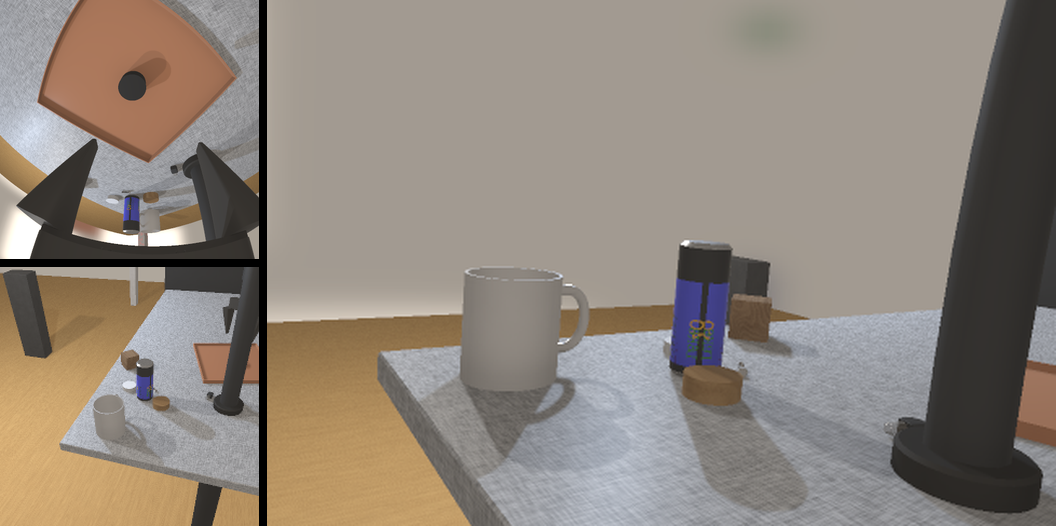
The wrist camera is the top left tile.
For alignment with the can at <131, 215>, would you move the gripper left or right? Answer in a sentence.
For the can at <131, 215>, it's left.
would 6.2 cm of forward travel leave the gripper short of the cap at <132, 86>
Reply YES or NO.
YES
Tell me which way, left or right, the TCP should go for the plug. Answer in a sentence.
The answer is right.
